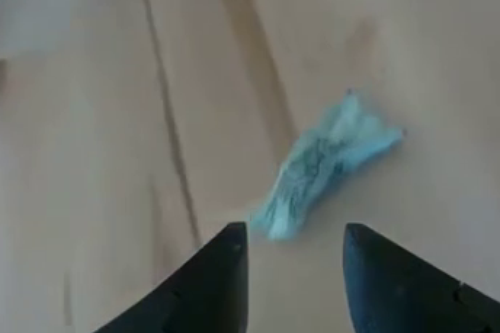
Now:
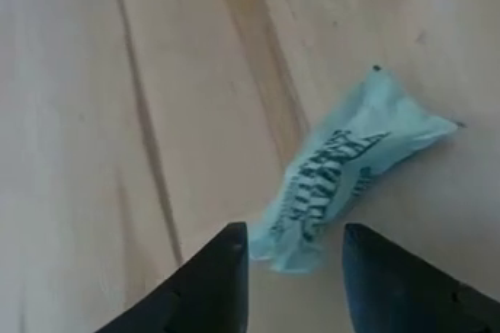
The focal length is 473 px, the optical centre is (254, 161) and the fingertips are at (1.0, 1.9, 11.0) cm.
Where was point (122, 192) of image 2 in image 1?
[153, 188]
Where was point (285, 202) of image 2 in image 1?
[278, 190]
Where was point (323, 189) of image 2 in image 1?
[306, 180]
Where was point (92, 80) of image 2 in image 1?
[130, 103]
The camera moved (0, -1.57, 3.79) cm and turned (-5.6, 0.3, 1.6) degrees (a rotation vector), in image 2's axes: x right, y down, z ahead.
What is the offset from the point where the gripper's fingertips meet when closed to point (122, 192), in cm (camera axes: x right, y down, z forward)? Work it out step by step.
Same point in image 1: (153, 188)
Lens distortion: small
Without the rotation = (153, 188) rotated by (5.6, -0.3, -1.6) degrees = (151, 145)
Shift in y = 145 - 192 = -47 px
Pixels from centre = 145 - 161 = -16 px
Depth = (focal length · move down - pixels from centre · move ahead) / shift = (473 · (-1.57) - (-16) · 3.79) / (-47) = (-742.61 - (-60.64)) / (-47) = -681.97 / (-47) = 14.5 cm
Right of the camera = (x - centre x) · depth / focal length = (122 - 254) · 14.5 / 473 = -4.0 cm
Down from the camera = (y - centre y) · depth / focal length = (192 - 161) · 14.5 / 473 = 1.0 cm
From the fingertips = (right, down, depth) - fingertips = (-4.0, 1.0, 14.5) - (1.0, 1.9, 11.0) = (-5.0, -0.9, 3.5) cm
Is that point where the fingertips would close? no
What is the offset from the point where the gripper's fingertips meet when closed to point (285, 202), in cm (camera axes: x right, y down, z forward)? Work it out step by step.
Same point in image 1: (278, 190)
Lens distortion: small
Without the rotation = (278, 190) rotated by (5.6, -0.3, -1.6) degrees = (276, 143)
Shift in y = 143 - 202 = -59 px
Pixels from centre = 143 - 161 = -18 px
Depth = (focal length · move down - pixels from centre · move ahead) / shift = (473 · (-1.57) - (-18) · 3.79) / (-59) = (-742.61 - (-68.22)) / (-59) = -674.39 / (-59) = 11.4 cm
Right of the camera = (x - centre x) · depth / focal length = (285 - 254) · 11.4 / 473 = 0.7 cm
Down from the camera = (y - centre y) · depth / focal length = (202 - 161) · 11.4 / 473 = 1.0 cm
From the fingertips = (right, down, depth) - fingertips = (0.7, 1.0, 11.4) - (1.0, 1.9, 11.0) = (-0.3, -0.9, 0.4) cm
Is that point where the fingertips would close? maybe
